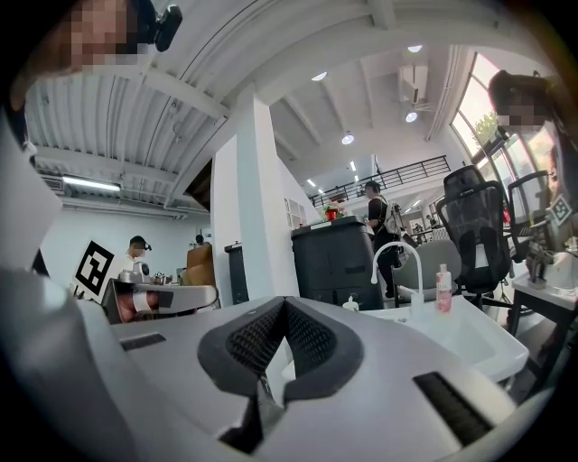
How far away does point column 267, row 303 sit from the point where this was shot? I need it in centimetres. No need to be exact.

10 cm

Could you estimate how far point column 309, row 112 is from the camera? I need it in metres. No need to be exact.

3.84 m

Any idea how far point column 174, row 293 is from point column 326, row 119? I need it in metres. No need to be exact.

5.95 m

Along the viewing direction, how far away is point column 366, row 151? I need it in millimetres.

4901 mm

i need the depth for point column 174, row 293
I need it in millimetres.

125 mm

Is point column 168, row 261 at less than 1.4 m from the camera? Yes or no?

no

